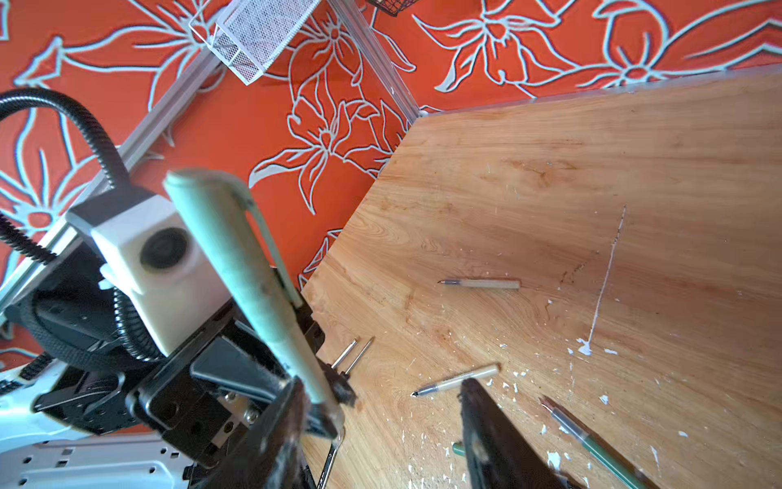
1. If the beige pen at 487,371 slid into the pale green pen at 213,201, which way would the pale green pen at 213,201 get knocked from the camera's view, right or left?
left
2. Raising the minimum range of a depth filter until one of the beige pen at 487,371 or the pale green pen at 213,201 is dropped, which goes first?
the pale green pen
3. Trading the positions of the beige pen at 487,371 and the pale green pen at 213,201, which of them, the pale green pen at 213,201 or the beige pen at 487,371, moves to the right?
the pale green pen
